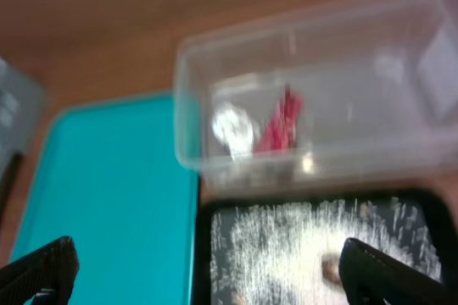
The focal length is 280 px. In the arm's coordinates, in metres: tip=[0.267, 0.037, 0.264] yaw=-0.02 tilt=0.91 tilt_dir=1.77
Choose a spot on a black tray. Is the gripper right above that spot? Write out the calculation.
Black tray: at (457, 276)
Where the gripper would land: (268, 275)
Offset right in the image ≈ 0.185 m
Offset up in the image ≈ -0.002 m
Image right, in the arm's axes = (cos(yaw), sin(yaw)) = (cos(-0.02), sin(-0.02)) = (1.000, -0.020)
Image up, in the arm's axes = (-sin(yaw), cos(yaw)) = (0.020, 1.000)
Move = offset right × image right + offset up × image up = 0.185 × (1.000, -0.020) + (-0.002) × (0.020, 1.000) = (0.185, -0.006) m
New position = tip + move = (0.267, 0.037) + (0.185, -0.006) = (0.452, 0.031) m
Distance to move = √(0.185² + (-0.006)²) = 0.185 m
Lined up (within 0.02 m)? 0.185 ≥ 0.02, so no
